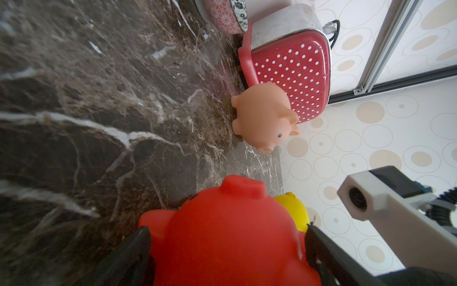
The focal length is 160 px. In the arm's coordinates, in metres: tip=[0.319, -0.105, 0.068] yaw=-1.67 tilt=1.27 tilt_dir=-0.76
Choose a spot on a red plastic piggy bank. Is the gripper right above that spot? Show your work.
Red plastic piggy bank: at (230, 239)
Going straight down, the gripper lands at: (226, 233)
Gap right in the image ≈ -0.012 m (measured in the arm's xy plane; from this camera angle, the point appears right of the landing spot)
Gap up in the image ≈ -0.001 m
Image right, in the arm's axes = (cos(yaw), sin(yaw)) = (cos(-1.67), sin(-1.67)) = (-0.099, -0.995)
Image up, in the arm's axes = (-sin(yaw), cos(yaw)) = (0.995, -0.099)
Move = gap right × image right + gap up × image up = -0.012 × (-0.099, -0.995) + (-0.001) × (0.995, -0.099) = (0.000, 0.012) m
New position = tip + move = (0.319, -0.105) + (0.000, 0.012) = (0.319, -0.093) m
Length of the move = √(0.000² + 0.012²) = 0.012 m
Lined up (within 0.02 m)? 0.012 < 0.02, so yes
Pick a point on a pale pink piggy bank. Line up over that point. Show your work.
Pale pink piggy bank: at (265, 121)
Going straight down, the gripper lands at: (226, 233)
Gap right in the image ≈ 0.142 m
Gap up in the image ≈ 0.142 m
Image right, in the arm's axes = (cos(yaw), sin(yaw)) = (cos(-1.67), sin(-1.67)) = (-0.099, -0.995)
Image up, in the arm's axes = (-sin(yaw), cos(yaw)) = (0.995, -0.099)
Move = gap right × image right + gap up × image up = 0.142 × (-0.099, -0.995) + 0.142 × (0.995, -0.099) = (0.127, -0.155) m
New position = tip + move = (0.319, -0.105) + (0.127, -0.155) = (0.446, -0.260) m
Length of the move = √(0.127² + (-0.155)²) = 0.200 m
Lined up already (within 0.02 m)? 0.200 ≥ 0.02, so no
